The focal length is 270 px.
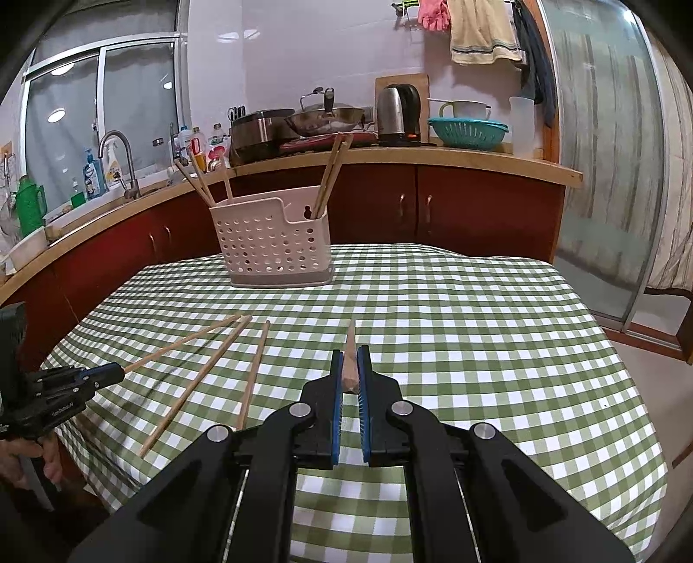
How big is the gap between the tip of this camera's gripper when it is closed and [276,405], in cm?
14.0

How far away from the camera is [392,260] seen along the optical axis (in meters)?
0.468

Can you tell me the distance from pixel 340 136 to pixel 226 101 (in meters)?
1.620

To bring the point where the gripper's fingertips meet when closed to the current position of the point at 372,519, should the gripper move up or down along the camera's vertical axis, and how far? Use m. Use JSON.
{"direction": "down", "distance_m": 0.121}

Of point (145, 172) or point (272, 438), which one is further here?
point (145, 172)

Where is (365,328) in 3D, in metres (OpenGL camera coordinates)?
(0.020, -0.044, -0.317)

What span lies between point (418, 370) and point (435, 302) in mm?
124

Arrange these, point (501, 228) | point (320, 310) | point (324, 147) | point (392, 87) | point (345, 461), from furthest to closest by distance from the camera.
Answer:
1. point (324, 147)
2. point (392, 87)
3. point (501, 228)
4. point (320, 310)
5. point (345, 461)

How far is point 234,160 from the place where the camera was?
111.8cm

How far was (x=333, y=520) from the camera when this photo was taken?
13.4 centimetres

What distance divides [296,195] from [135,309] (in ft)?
1.287

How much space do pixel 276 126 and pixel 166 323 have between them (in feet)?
3.182

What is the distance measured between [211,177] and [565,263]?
1698 mm

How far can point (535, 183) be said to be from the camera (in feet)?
1.465

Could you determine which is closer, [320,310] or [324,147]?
[320,310]

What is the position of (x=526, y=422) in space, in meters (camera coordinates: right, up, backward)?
(0.158, -0.116, -0.177)

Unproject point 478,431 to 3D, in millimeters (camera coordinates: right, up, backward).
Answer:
(38, -41, -64)

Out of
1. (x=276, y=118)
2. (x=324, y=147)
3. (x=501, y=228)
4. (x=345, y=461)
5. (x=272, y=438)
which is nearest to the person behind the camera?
(x=272, y=438)

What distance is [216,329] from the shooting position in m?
0.338

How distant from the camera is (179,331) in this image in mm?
340

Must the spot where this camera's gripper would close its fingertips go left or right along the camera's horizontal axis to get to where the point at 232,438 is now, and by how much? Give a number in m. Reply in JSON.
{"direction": "left", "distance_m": 0.035}

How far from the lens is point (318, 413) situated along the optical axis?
0.080 m

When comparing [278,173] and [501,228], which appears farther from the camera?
[278,173]

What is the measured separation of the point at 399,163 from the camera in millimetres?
592

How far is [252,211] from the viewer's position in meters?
0.356

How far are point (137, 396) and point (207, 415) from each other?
0.385 ft

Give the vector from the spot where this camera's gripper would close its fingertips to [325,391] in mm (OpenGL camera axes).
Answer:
(-9, 1, 38)
